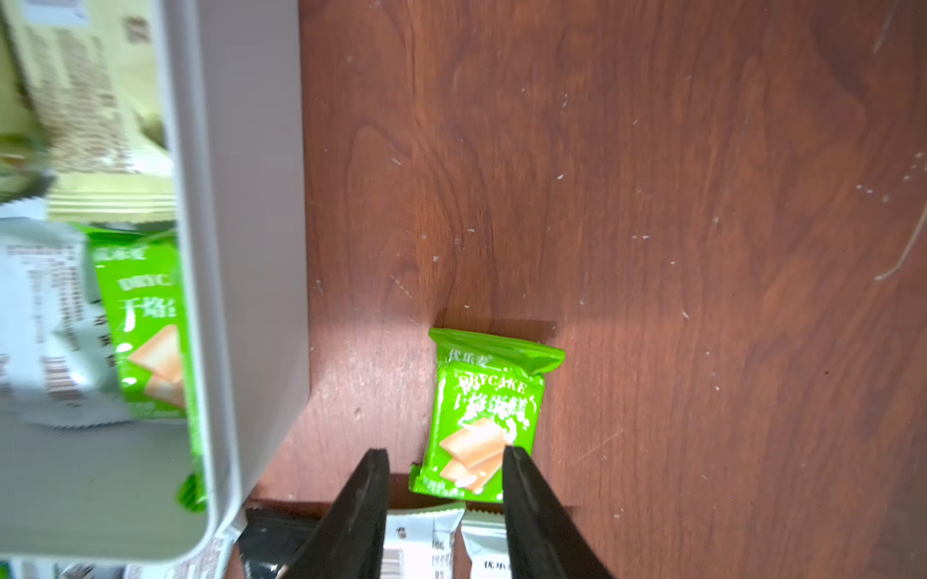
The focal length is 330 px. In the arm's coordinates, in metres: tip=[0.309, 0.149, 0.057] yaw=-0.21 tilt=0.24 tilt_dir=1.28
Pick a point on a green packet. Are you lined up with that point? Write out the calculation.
Green packet: at (482, 417)
Going straight down, the gripper lands at: (452, 404)
Error right in the image ≈ 0.011 m
Error up in the image ≈ -0.005 m
Image right, in the arm's axes = (cos(yaw), sin(yaw)) = (cos(-0.21), sin(-0.21)) = (0.978, -0.208)
Image up, in the arm's axes = (-sin(yaw), cos(yaw)) = (0.208, 0.978)
Move = error right × image right + error up × image up = 0.011 × (0.978, -0.208) + (-0.005) × (0.208, 0.978) = (0.010, -0.007) m
New position = tip + move = (0.309, 0.149) + (0.010, -0.007) = (0.319, 0.142) m
Length of the move = √(0.010² + (-0.007)²) = 0.012 m
Lined up (within 0.02 m)? 0.012 < 0.02, so yes
